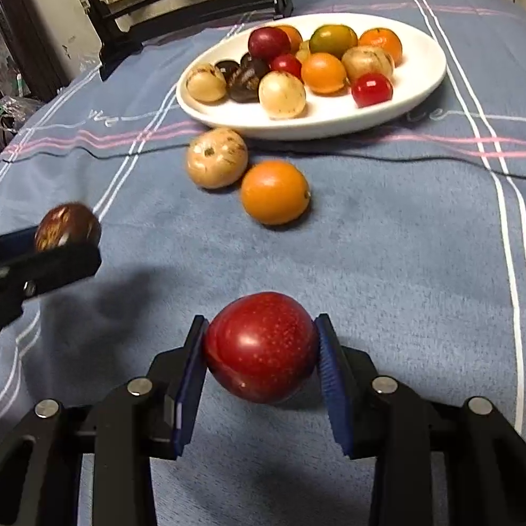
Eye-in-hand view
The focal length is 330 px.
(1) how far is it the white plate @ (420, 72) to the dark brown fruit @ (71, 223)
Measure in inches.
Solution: The distance is about 11.5 inches.
